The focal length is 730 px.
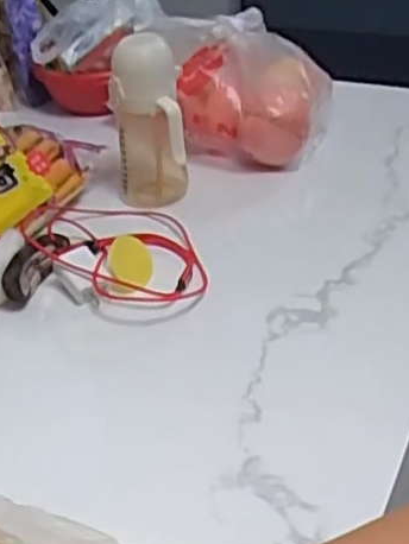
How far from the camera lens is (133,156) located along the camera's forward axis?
2.711 ft

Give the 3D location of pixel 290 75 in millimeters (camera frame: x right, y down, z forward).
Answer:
(96, -223, 868)

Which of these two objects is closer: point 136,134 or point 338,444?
point 338,444

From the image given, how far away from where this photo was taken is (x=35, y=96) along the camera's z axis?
3.419 ft

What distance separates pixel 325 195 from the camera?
89.4cm

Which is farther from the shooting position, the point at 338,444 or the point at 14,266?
the point at 14,266

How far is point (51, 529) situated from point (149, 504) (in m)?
0.193

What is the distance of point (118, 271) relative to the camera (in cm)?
68.4

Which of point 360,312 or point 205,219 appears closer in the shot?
point 360,312

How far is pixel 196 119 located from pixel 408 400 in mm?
424

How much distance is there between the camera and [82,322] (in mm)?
657

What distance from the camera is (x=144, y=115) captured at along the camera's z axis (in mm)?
768

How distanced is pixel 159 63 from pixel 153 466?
1.329 feet

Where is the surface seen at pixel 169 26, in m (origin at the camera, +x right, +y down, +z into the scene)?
(-0.043, -0.288, 0.890)

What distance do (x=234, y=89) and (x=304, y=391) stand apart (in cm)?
38.6

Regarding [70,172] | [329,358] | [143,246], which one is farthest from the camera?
[70,172]

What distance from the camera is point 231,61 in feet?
2.760

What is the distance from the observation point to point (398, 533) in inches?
15.44

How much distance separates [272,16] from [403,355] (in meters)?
2.400

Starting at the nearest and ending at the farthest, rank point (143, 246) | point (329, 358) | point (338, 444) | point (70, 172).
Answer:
point (338, 444)
point (329, 358)
point (143, 246)
point (70, 172)

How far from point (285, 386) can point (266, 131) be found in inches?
13.78

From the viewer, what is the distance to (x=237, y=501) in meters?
0.484

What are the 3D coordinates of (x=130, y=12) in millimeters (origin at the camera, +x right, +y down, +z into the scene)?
(-97, -330, 960)
